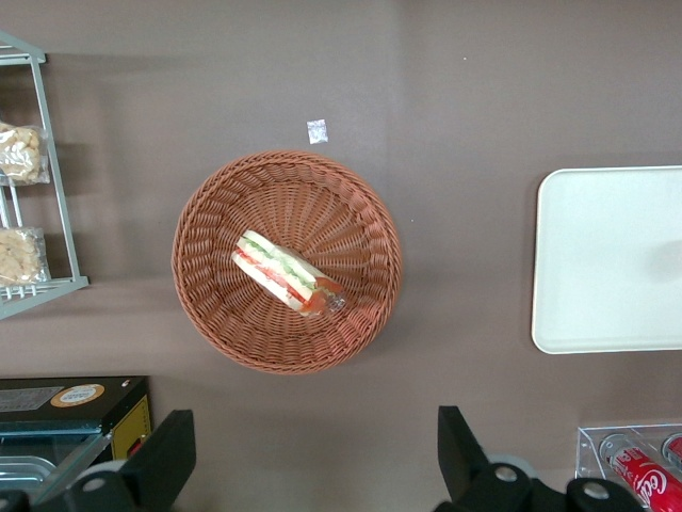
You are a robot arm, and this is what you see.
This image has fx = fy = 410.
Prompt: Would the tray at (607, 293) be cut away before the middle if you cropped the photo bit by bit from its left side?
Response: no

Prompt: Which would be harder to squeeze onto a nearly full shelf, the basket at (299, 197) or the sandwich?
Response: the basket

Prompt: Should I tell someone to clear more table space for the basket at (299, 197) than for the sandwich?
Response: yes

